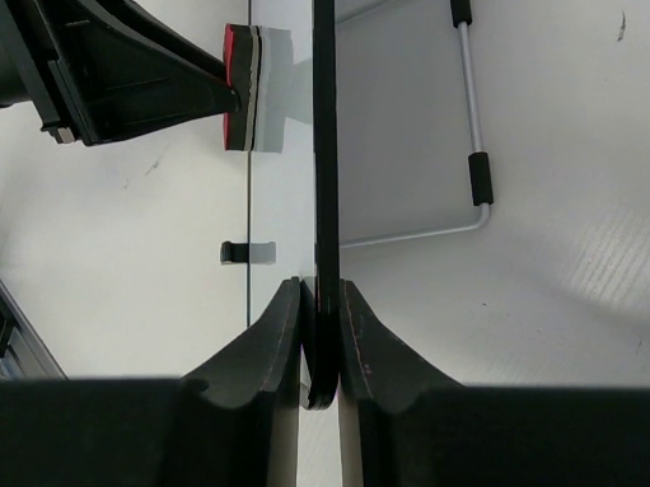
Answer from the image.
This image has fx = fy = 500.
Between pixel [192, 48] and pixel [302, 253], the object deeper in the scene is pixel [192, 48].
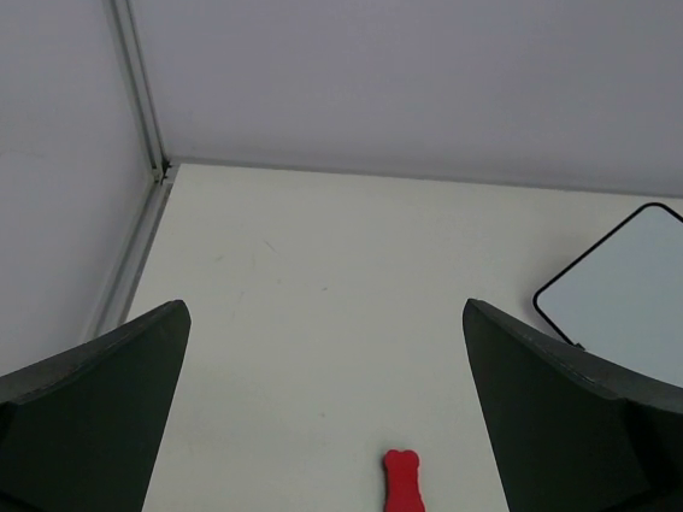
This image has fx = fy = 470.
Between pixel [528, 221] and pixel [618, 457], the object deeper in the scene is pixel [528, 221].
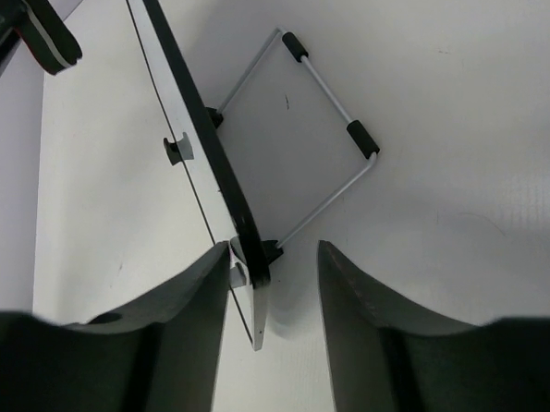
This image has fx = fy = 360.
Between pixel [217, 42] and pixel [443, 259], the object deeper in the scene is pixel [217, 42].
